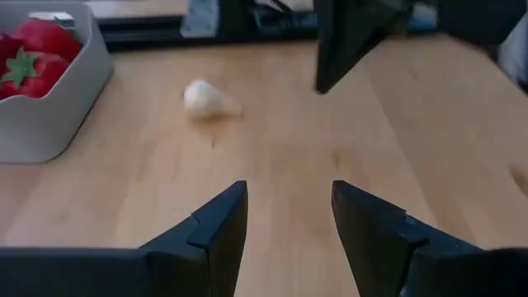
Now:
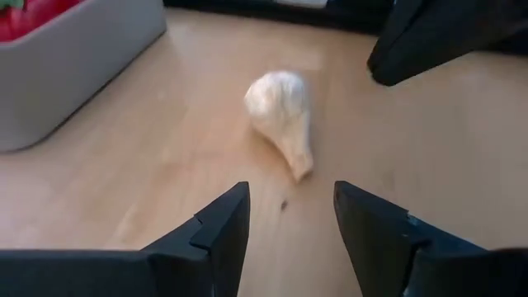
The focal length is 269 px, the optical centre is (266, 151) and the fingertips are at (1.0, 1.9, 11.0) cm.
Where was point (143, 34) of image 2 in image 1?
[101, 77]
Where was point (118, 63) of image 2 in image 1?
[92, 98]
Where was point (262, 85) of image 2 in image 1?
[192, 90]
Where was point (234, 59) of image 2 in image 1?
[168, 79]
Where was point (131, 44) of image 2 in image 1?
[95, 85]
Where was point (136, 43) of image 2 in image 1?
[98, 83]
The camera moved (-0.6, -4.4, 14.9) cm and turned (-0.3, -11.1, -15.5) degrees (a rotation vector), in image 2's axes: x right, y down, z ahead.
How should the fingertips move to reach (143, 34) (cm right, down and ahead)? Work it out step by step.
Match in image 1: (101, 77)
Lens distortion: small
With the camera's turn undone = (101, 77) rotated by (0.3, 11.1, 15.5) degrees = (188, 50)
Parallax in x = 188 - 143 = 45 px
Pixels from centre = 188 - 266 = -78 px
Depth = (focal length * move right - pixels from centre * move ahead) / parallax = (269 * (-0.6) - (-78) * 14.9) / 45 = (-161.4 - (-1162.2)) / 45 = 1000.8 / 45 = 22.2 cm
Right of the camera ~ -10.3 cm
Down from the camera ~ -9.8 cm
From the fingertips = (right, down, depth) - fingertips = (-10.3, -9.8, 22.2) - (1.0, 1.9, 11.0) = (-11.3, -11.7, 11.2) cm
If I closed now, would that point be between the fingertips? no
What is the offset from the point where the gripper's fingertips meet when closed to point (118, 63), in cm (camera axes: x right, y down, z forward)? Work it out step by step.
Match in image 1: (92, 98)
Lens distortion: small
With the camera's turn undone = (92, 98) rotated by (0.3, 11.1, 15.5) degrees = (176, 67)
Parallax in x = 176 - 118 = 58 px
Pixels from centre = 176 - 266 = -90 px
Depth = (focal length * move right - pixels from centre * move ahead) / parallax = (269 * (-0.6) - (-90) * 14.9) / 58 = (-161.4 - (-1341)) / 58 = 1179.6 / 58 = 20.3 cm
Right of the camera = (x - centre x) * depth / focal length = (118 - 266) * 20.3 / 269 = -11.2 cm
Down from the camera = (y - centre y) * depth / focal length = (63 - 151) * 20.3 / 269 = -6.6 cm
From the fingertips = (right, down, depth) - fingertips = (-11.2, -6.6, 20.3) - (1.0, 1.9, 11.0) = (-12.2, -8.5, 9.3) cm
If I closed now, would that point be between the fingertips? no
